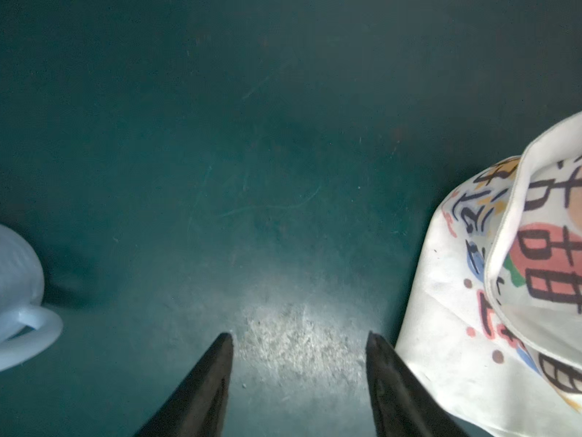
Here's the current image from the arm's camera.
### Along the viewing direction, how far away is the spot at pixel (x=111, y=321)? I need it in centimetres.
Around 23.7 centimeters

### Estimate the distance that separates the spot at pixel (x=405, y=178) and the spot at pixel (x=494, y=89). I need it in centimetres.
Around 13.8 centimeters

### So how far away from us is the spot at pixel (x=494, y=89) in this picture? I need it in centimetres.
Around 25.4 centimeters

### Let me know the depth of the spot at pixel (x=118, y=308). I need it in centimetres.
Around 23.7 centimeters

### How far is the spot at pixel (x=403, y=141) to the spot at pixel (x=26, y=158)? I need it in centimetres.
Around 35.3 centimeters

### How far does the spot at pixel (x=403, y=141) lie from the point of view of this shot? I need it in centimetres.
Around 25.0 centimeters

